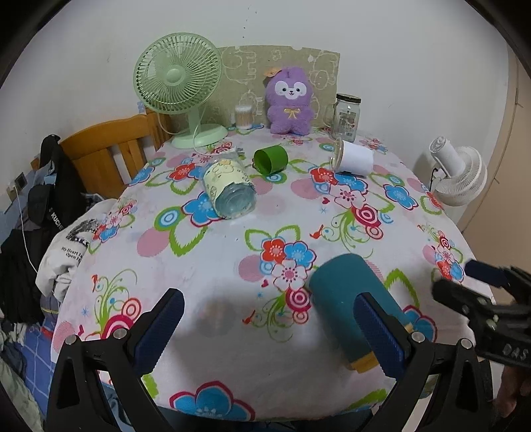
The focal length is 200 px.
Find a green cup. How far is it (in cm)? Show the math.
Position in the image: (270, 160)
Edges: (266, 147), (274, 174)
Size in the image = √((274 − 266)² + (174 − 147)²) = 28 px
True size ≈ 5.3 cm
Distance from the camera = focal length × true size / size in the image = 200 × 5.3 / 28 = 37.9 cm
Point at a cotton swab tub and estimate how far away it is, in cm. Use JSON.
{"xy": [244, 117], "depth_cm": 56.0}
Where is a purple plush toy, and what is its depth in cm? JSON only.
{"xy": [289, 100], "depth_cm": 48.2}
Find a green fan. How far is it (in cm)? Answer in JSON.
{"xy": [179, 86], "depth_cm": 34.1}
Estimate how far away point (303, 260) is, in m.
0.246
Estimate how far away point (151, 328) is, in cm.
7.1
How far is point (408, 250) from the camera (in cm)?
25.2
